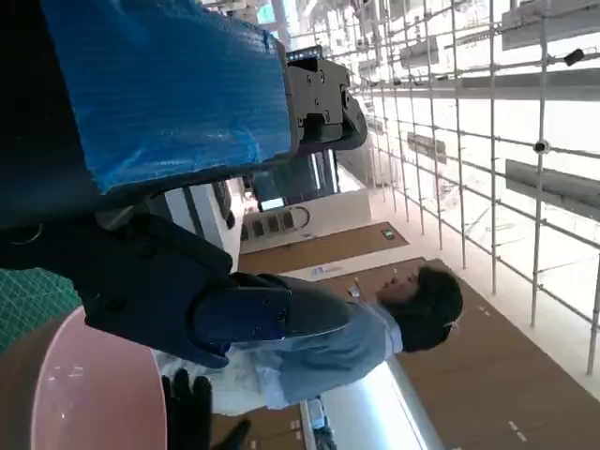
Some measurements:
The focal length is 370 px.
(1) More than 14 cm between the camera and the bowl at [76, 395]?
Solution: yes
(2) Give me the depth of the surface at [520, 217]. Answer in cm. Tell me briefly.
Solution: The depth of the surface at [520, 217] is 310.2 cm.
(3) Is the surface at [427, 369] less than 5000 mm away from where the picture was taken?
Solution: yes
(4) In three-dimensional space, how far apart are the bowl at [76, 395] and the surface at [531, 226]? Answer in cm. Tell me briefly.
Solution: distance from the bowl at [76, 395] to the surface at [531, 226] is roughly 342.3 cm
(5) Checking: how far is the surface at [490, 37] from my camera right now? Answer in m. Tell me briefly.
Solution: The surface at [490, 37] lies at roughly 2.935 m from the camera.
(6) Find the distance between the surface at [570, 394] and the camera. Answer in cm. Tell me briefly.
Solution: The surface at [570, 394] sits 206.1 cm from the camera.
